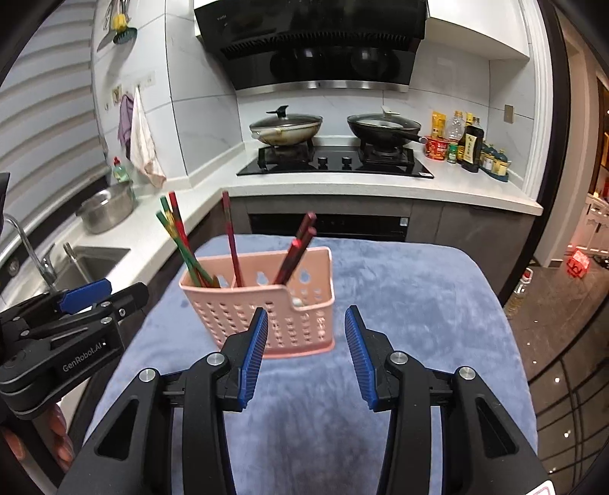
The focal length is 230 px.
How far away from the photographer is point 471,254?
0.821 meters

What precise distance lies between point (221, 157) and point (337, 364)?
1.036m

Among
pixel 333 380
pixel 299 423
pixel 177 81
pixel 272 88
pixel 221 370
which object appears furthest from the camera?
pixel 272 88

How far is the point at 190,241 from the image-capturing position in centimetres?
64.1

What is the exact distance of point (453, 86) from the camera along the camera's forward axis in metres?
0.841

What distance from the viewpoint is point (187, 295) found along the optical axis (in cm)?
26.4

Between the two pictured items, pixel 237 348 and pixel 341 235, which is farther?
pixel 341 235

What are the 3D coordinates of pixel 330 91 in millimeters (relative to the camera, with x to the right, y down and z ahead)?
(130, -855, 1011)

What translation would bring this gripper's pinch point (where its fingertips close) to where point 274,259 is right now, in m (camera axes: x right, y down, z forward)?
(-0.042, -0.031, 0.174)

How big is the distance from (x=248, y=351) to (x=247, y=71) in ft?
4.127

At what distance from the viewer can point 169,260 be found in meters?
0.552

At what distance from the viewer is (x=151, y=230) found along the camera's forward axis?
0.586 m

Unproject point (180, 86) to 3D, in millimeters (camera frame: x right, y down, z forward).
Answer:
(-471, -635, 620)

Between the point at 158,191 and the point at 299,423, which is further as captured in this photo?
the point at 158,191

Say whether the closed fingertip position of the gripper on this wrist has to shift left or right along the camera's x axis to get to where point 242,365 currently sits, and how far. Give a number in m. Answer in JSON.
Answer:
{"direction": "left", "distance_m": 0.024}

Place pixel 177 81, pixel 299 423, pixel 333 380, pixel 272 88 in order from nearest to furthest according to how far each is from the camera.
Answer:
1. pixel 299 423
2. pixel 333 380
3. pixel 177 81
4. pixel 272 88

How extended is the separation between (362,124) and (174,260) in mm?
823

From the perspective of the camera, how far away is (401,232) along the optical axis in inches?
32.40

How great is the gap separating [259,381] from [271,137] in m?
0.864

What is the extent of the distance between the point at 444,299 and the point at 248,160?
39.83 inches

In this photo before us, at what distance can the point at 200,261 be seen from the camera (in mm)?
299

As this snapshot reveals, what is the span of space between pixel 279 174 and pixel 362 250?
48.0 cm

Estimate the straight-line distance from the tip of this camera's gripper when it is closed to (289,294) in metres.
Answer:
0.126

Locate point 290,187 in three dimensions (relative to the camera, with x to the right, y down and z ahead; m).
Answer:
(-0.050, -0.229, 0.767)

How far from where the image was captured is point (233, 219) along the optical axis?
0.891 meters

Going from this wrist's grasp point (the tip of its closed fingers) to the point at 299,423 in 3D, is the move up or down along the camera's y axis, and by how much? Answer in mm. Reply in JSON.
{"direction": "down", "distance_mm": 177}

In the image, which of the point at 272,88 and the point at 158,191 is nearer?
the point at 158,191
